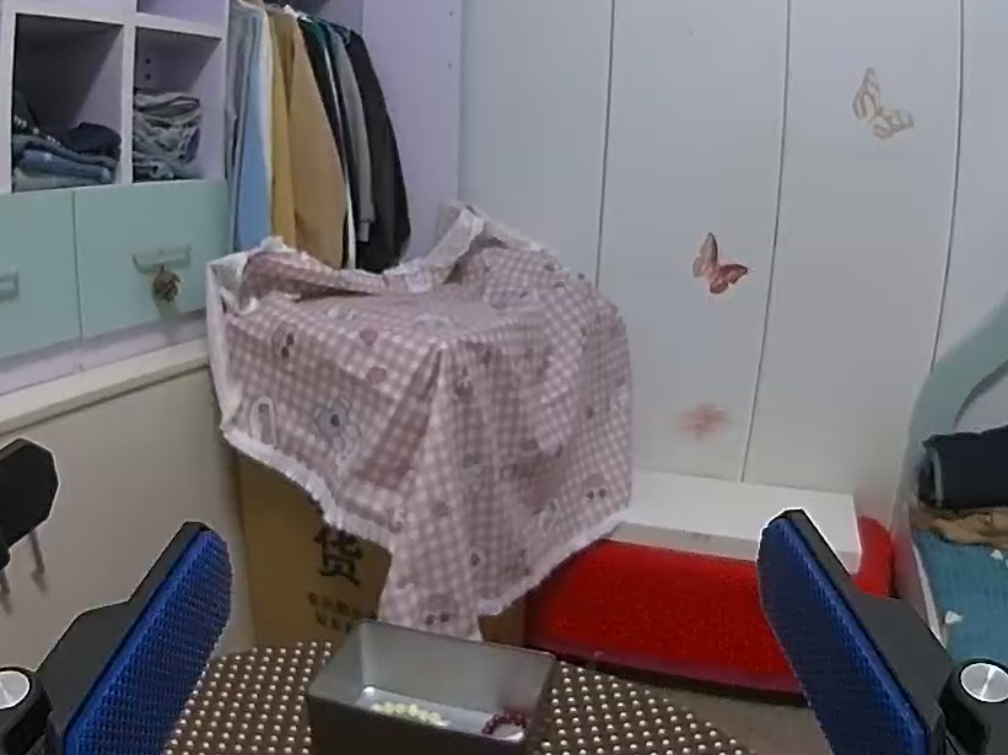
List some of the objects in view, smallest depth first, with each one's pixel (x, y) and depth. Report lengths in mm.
- folded jeans: [33, 157], 987 mm
- pink checkered cloth: [461, 410], 1127 mm
- cardboard box: [308, 578], 1319 mm
- red cushion: [631, 607], 1493 mm
- hanging clothes: [318, 188], 1495 mm
- hanging clothes: [387, 241], 1726 mm

